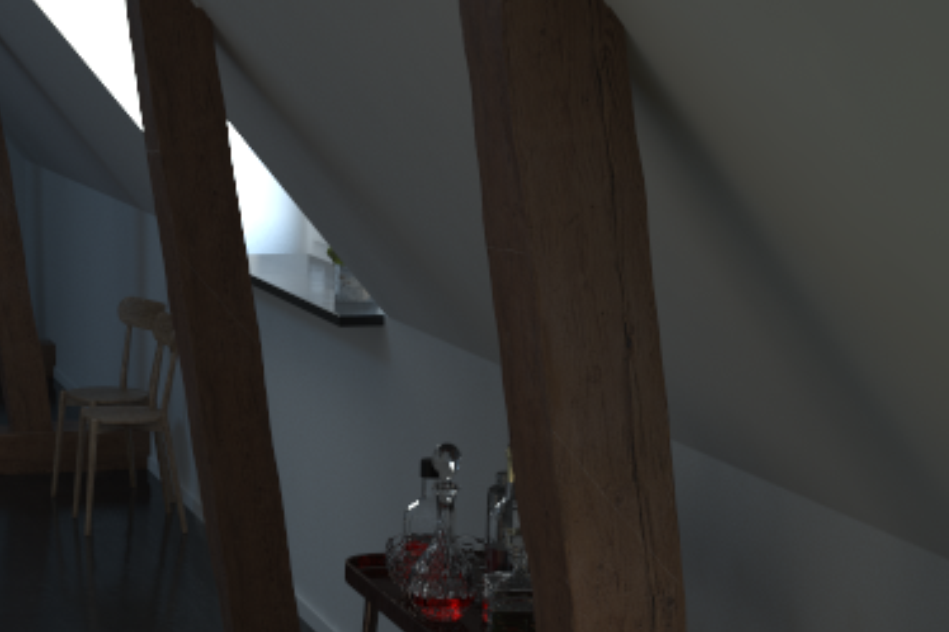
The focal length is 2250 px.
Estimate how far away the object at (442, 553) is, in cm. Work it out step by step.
Endpoints: (447, 442), (439, 624)
Physical size: about 29.5 cm
Size in pixels = sqrt((447 - 439)^2 + (624 - 442)^2) = 182 px
Depth = focal length * physical size / size in pixels = 2250 * 29.5 / 182 = 364.7 cm
